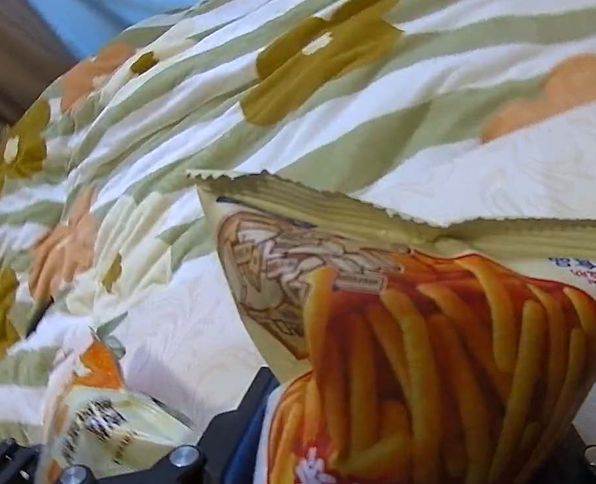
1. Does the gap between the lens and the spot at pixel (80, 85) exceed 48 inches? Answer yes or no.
No
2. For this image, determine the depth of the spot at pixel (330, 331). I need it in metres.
The spot at pixel (330, 331) sits about 0.064 metres away.
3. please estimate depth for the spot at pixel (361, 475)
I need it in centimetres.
Depth: 5.7 centimetres.
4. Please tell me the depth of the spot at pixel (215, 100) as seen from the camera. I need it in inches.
I'd say 26.2 inches.
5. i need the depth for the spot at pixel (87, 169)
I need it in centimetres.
82.1 centimetres from the camera.
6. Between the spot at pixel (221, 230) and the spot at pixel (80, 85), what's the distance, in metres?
They're about 1.130 metres apart.
